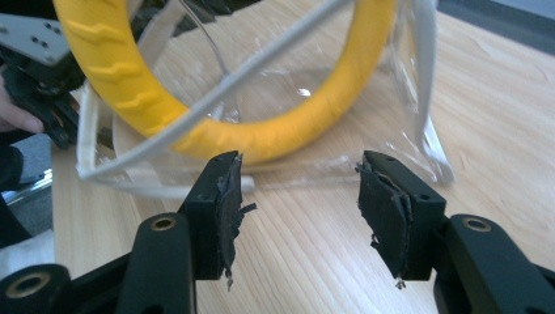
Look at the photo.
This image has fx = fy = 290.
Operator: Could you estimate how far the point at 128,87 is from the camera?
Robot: approximately 0.196m
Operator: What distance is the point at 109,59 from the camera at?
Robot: approximately 0.185m
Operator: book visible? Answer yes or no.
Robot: no
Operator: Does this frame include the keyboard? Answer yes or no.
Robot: no
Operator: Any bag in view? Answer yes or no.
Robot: yes
